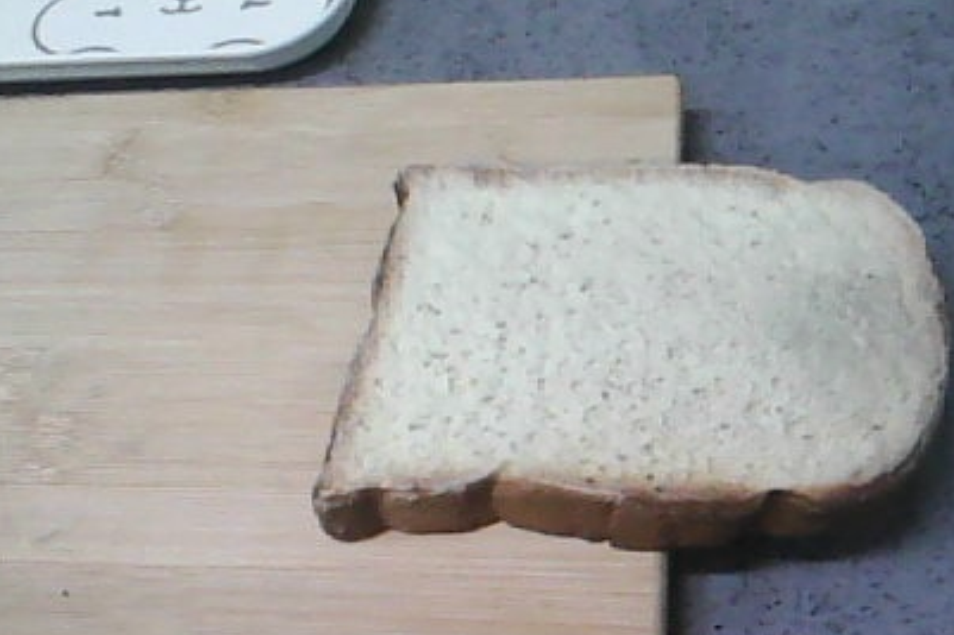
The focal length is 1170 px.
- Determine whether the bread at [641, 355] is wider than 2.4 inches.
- Yes
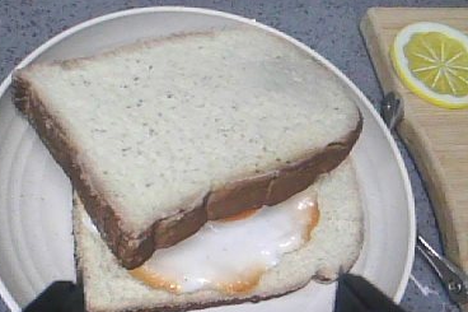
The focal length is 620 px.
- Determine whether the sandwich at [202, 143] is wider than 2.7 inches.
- Yes
